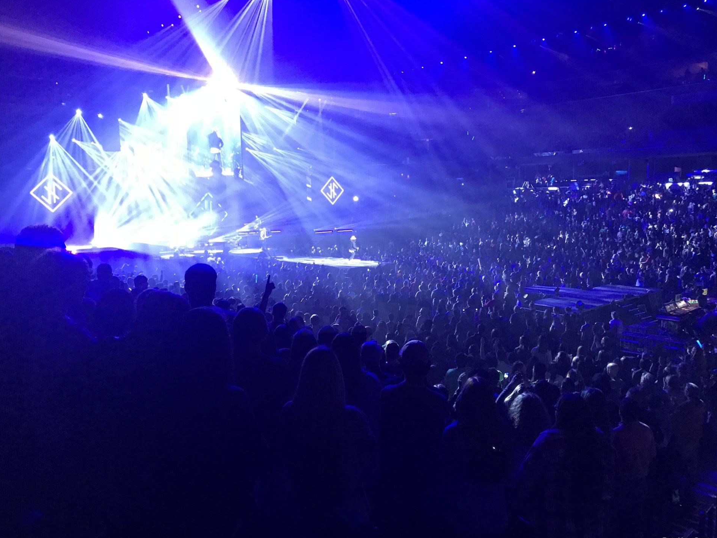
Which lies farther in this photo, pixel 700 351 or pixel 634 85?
pixel 634 85

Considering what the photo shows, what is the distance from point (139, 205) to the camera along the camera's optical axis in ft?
84.2

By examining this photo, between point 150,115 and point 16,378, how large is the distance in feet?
77.4

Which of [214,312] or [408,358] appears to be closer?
[214,312]

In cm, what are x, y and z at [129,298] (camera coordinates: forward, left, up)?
(458, 220, -28)

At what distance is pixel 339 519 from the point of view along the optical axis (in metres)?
2.47

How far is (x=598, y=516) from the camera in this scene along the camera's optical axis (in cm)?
261

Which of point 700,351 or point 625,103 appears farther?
point 625,103

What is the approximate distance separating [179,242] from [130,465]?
2382 cm

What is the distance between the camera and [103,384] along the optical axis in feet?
7.70

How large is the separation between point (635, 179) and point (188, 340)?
31.5 m

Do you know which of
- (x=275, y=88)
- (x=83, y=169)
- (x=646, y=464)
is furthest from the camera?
(x=275, y=88)

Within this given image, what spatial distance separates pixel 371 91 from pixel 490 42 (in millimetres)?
8267

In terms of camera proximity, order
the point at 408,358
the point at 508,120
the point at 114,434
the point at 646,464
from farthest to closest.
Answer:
1. the point at 508,120
2. the point at 646,464
3. the point at 408,358
4. the point at 114,434

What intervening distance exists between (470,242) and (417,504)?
21.3 metres

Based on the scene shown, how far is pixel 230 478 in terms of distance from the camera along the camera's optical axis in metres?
2.25

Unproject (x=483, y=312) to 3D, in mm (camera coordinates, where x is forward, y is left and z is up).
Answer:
(9629, -2532, -883)

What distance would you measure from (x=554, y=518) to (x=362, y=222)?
31988 mm

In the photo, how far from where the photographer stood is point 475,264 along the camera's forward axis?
19621 mm

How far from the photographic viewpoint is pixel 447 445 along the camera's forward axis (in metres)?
2.62

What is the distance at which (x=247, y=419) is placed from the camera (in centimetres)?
226

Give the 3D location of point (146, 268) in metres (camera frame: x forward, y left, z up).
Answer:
(17.83, 7.89, 0.03)

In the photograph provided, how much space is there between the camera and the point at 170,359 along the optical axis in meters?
2.30
